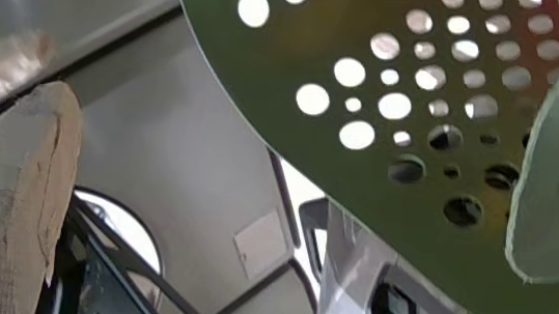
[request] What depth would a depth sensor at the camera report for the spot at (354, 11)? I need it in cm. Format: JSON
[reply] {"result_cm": 43}
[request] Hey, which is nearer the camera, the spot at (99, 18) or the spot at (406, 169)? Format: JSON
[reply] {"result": "spot at (406, 169)"}
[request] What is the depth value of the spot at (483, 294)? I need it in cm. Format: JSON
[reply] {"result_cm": 30}
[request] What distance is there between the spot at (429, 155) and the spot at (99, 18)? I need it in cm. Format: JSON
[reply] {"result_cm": 75}
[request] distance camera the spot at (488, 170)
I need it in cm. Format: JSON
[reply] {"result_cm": 36}
